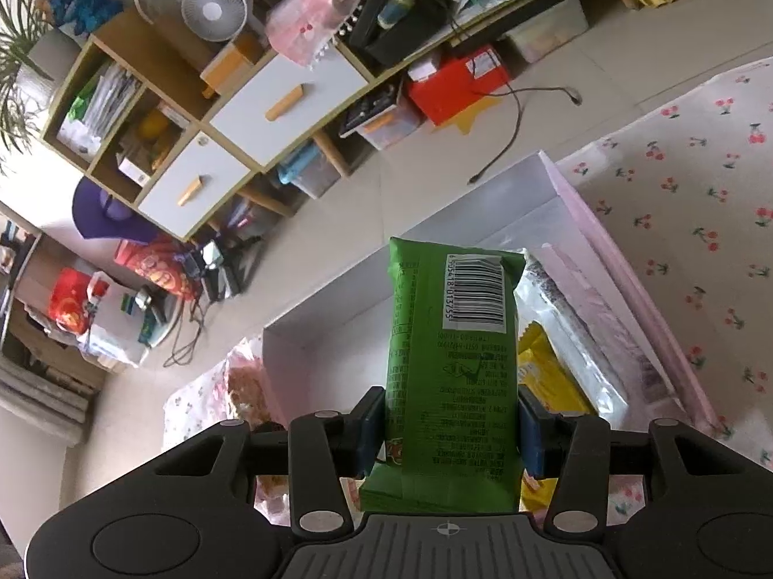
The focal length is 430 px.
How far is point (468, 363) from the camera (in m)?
0.121
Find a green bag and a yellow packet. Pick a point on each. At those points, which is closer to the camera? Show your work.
Green bag: pixel (453, 457), depth ≈ 11.1 cm
Yellow packet: pixel (540, 371), depth ≈ 21.0 cm
Comparison: 11.1 < 21.0
Answer: green bag
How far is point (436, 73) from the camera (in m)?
0.888
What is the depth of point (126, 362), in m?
1.461
